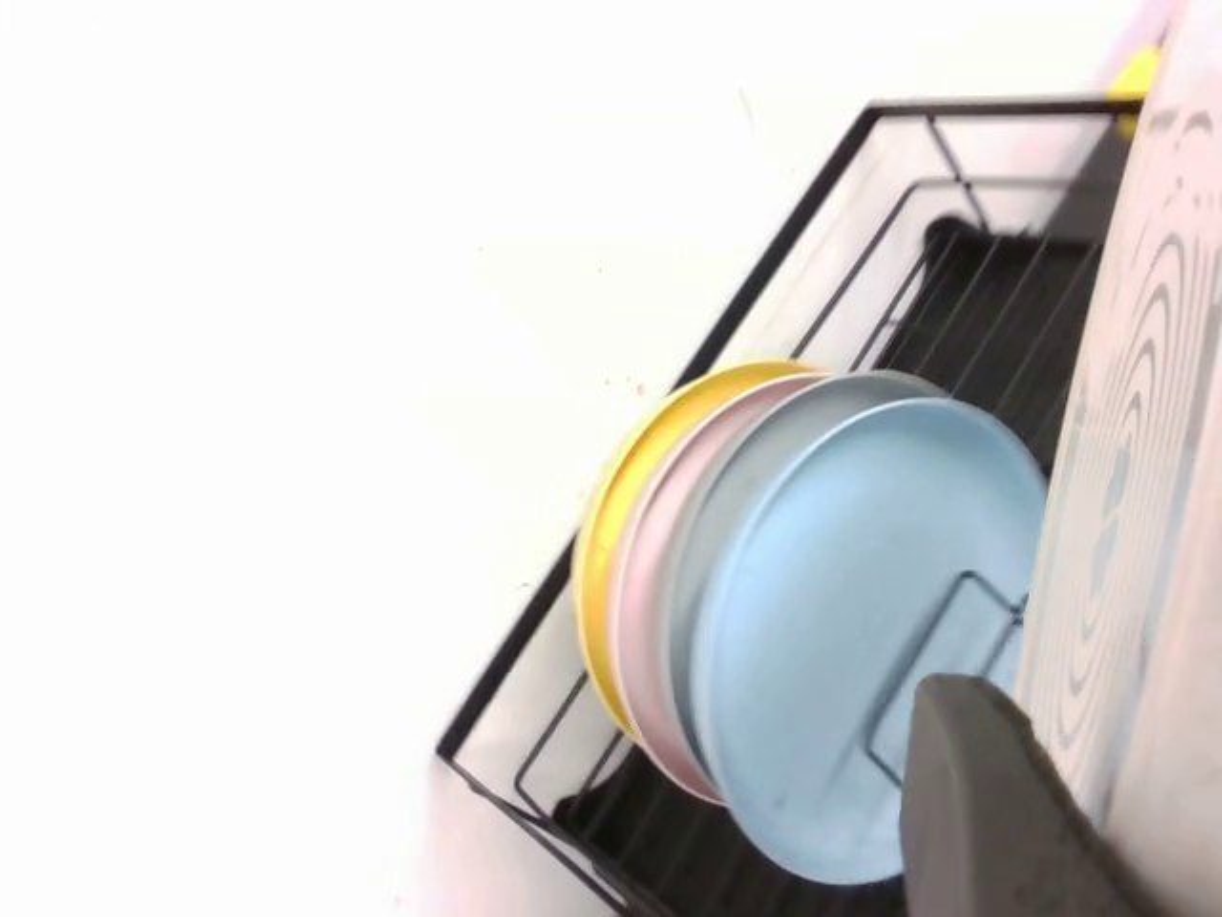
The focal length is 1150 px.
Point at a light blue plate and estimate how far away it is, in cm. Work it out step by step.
Position in the image: (833, 610)
Edge pixels: (741, 827), (992, 416)
Span in pixels = √((992 − 741)² + (827 − 416)²) = 482 px
Real span ≈ 18.5 cm
Depth = focal length × real span ÷ span in pixels = 1150 × 18.5 ÷ 482 = 44.1 cm
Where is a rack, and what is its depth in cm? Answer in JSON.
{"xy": [951, 277], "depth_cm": 67.0}
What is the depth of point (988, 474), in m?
0.47
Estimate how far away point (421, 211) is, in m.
0.48
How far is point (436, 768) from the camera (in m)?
0.54
